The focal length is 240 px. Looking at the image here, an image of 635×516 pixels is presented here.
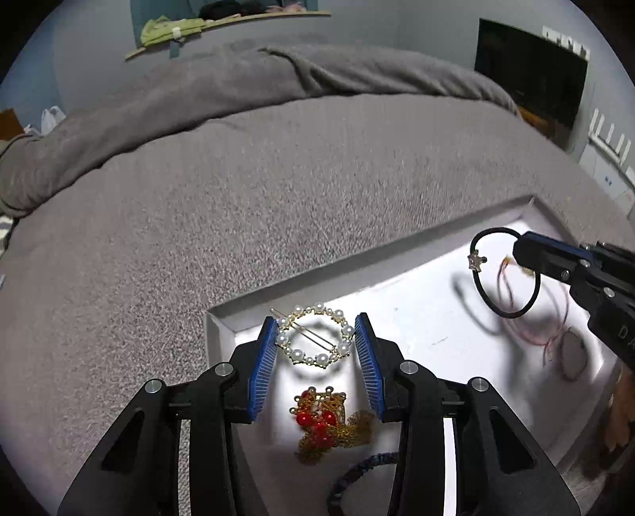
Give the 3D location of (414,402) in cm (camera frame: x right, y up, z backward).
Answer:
(3.0, -4.3, -6.2)

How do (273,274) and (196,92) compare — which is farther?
(196,92)

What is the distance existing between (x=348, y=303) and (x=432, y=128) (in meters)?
0.341

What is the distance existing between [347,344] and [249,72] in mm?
507

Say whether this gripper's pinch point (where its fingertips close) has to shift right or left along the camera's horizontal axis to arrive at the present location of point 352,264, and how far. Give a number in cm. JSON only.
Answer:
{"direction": "right", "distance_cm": 2.0}

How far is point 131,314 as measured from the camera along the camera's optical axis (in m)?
0.155

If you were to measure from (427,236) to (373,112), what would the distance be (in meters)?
0.318

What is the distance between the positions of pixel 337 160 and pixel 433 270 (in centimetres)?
16.5

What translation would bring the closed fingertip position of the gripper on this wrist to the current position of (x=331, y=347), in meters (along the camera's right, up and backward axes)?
(0.008, -0.013, 0.000)

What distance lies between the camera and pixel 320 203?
21.5cm

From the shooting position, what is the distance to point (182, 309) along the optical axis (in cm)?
16.0

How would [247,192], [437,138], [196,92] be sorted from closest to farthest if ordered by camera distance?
1. [247,192]
2. [437,138]
3. [196,92]

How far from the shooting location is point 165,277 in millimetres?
176

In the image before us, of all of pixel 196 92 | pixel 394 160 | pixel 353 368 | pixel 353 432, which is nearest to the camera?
pixel 353 432

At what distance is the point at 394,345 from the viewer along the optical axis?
94mm

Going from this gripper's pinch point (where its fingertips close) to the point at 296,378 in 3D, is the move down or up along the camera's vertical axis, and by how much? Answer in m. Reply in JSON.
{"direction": "down", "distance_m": 0.032}

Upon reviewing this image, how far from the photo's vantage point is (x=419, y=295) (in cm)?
15.4

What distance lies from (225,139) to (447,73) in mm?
584

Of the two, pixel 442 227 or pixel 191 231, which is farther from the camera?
pixel 191 231

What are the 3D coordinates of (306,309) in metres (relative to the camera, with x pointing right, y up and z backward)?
(-0.006, -0.026, -0.135)

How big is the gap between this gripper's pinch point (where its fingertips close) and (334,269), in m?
0.033

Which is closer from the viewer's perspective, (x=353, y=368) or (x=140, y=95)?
(x=353, y=368)

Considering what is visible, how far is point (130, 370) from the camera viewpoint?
12.7 centimetres

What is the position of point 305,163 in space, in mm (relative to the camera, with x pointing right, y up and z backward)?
(-13, 111, -259)

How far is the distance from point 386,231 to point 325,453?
16.3 centimetres

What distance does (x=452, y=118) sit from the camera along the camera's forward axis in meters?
0.361

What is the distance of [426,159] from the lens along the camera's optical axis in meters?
0.260
